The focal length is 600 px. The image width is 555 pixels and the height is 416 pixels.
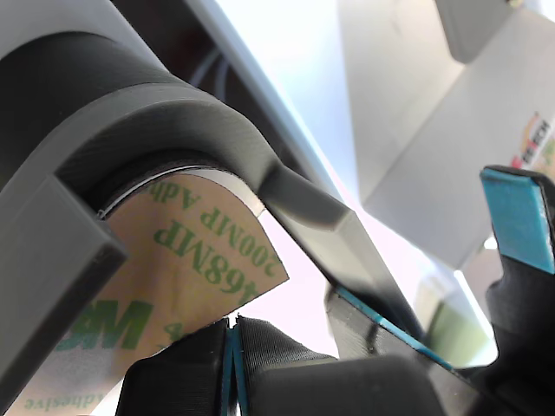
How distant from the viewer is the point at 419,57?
0.32 meters

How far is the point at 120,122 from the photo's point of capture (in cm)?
9.9

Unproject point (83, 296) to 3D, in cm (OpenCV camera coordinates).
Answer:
(-3.0, 1.1, 8.3)

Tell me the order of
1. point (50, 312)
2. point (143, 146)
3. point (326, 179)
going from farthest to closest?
point (326, 179) → point (143, 146) → point (50, 312)

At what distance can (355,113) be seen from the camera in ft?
1.01

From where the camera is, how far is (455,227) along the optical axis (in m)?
0.33

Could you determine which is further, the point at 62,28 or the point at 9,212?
the point at 62,28

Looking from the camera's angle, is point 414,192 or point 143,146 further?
point 414,192

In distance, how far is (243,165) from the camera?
0.12 m

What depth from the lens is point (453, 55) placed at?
0.34m

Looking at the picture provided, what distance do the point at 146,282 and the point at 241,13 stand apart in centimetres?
15.0

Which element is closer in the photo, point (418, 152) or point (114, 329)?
point (114, 329)

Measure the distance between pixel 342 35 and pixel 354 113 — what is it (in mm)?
48

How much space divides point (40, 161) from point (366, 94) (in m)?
0.23

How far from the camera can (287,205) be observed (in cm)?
12.9

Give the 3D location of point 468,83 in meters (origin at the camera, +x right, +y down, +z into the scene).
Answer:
(0.116, -0.089, 0.358)

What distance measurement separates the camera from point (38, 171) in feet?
0.31

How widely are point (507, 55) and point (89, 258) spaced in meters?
0.34

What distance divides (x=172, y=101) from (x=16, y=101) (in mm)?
38

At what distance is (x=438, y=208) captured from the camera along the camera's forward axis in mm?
334

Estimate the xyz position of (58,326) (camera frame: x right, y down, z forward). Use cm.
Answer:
(-3.4, 1.5, 8.2)

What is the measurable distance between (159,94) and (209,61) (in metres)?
0.14

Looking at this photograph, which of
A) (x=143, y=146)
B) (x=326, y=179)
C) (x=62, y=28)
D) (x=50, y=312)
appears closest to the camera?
(x=50, y=312)
